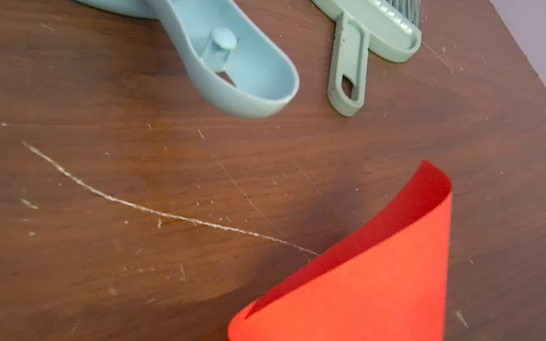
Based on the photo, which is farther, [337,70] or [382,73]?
[382,73]

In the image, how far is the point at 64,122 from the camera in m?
0.122

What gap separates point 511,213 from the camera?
0.289 m

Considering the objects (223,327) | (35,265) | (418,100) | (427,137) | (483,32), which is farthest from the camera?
(483,32)

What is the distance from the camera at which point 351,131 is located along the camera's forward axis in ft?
0.725

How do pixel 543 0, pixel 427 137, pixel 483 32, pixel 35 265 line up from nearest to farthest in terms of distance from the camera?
pixel 35 265 → pixel 427 137 → pixel 483 32 → pixel 543 0

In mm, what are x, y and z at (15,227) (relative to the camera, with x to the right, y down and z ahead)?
(-74, 15, 96)

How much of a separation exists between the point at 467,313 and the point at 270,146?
0.135 metres

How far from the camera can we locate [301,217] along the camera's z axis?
16.1 cm

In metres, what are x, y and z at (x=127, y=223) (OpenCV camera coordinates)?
(-0.049, 0.017, 0.116)

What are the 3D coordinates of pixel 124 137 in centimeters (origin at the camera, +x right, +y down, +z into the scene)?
(-5.5, -1.1, 13.3)

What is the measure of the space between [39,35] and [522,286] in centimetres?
29.2

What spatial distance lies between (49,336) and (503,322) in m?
0.232

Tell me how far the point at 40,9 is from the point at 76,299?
106 mm

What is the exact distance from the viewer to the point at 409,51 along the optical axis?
0.296 m

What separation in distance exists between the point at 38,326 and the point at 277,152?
11.9 cm

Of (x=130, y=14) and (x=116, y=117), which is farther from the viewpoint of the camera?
(x=130, y=14)

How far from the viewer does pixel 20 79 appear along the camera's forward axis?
0.122 m

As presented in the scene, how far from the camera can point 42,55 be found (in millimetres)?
132

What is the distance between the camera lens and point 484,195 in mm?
278

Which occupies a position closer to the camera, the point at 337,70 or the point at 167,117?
the point at 167,117

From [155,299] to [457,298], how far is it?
6.51 inches

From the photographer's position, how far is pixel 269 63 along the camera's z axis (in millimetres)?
132
